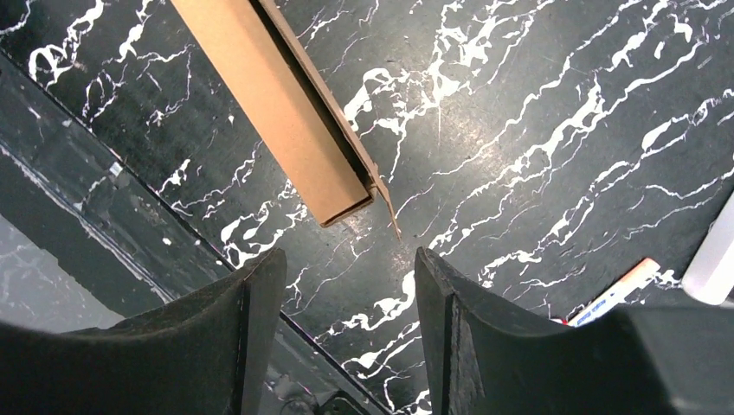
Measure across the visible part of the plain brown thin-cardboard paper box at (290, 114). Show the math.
Physical size: about 3.9 cm
Opposite edges: (260, 135), (328, 90)
Size in the image = sqrt((328 - 260)^2 + (135 - 90)^2) = 82 px
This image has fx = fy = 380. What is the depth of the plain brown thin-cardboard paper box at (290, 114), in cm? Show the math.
Distance = focal length * physical size / size in the image = 380 * 3.9 / 82 = 18.1 cm
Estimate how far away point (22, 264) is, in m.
0.351
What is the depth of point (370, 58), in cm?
29.3
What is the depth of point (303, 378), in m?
0.373
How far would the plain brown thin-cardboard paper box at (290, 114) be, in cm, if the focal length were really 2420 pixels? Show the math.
Distance = focal length * physical size / size in the image = 2420 * 3.9 / 82 = 115.1 cm
